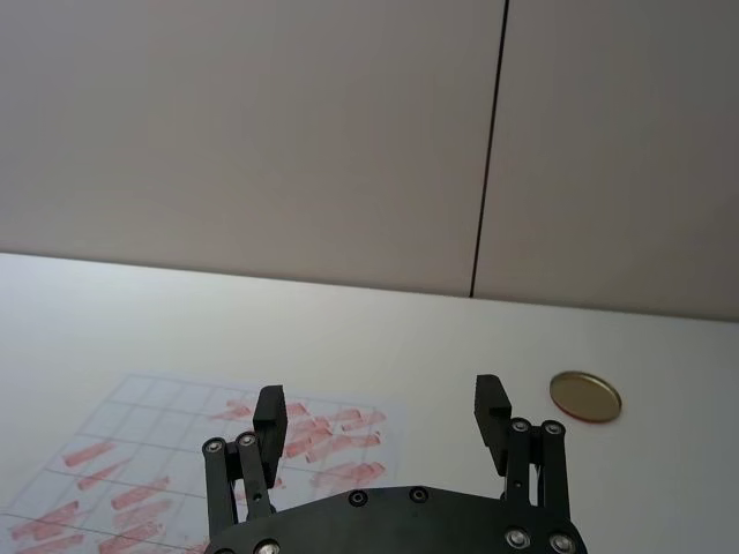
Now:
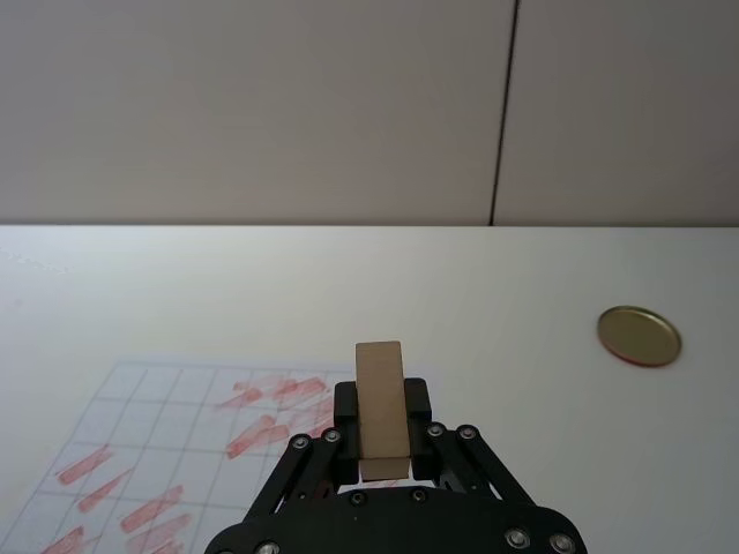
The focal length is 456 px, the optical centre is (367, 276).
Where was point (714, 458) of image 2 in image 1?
[637, 502]
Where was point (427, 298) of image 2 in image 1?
[406, 349]
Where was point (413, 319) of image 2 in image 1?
[391, 364]
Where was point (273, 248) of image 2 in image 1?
[279, 297]
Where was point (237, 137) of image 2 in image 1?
[262, 202]
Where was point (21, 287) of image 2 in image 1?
[59, 307]
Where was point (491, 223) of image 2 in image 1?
[471, 295]
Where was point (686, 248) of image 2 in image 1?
[637, 330]
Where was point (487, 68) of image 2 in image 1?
[467, 165]
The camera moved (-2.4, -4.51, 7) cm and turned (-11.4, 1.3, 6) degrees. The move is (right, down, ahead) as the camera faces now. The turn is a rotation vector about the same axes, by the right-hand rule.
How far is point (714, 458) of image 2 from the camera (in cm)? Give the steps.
Match in image 1: (637, 502)
Lens distortion: small
Without the rotation = (637, 502) rotated by (11.4, -1.3, -6) degrees = (622, 370)
Parallax in x = 622 - 714 = -92 px
Pixels from centre = 622 - 367 = 255 px
Depth = (focal length × move right - pixels from centre × move ahead) / parallax = (456 × (-2.4) - 255 × 7) / (-92) = (-1094.4 - 1785) / (-92) = -2879.4 / (-92) = 31.3 cm
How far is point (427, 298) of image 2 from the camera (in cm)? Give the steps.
Match in image 1: (406, 349)
Lens distortion: small
Without the rotation = (406, 349) rotated by (11.4, -1.3, -6) degrees = (398, 254)
Parallax in y = 254 - 298 = -44 px
Pixels from centre = 254 - 276 = -22 px
Depth = (focal length × move down - pixels from centre × move ahead) / parallax = (456 × (-4.51) - (-22) × 7) / (-44) = (-2056.56 - (-154)) / (-44) = -1902.56 / (-44) = 43.2 cm
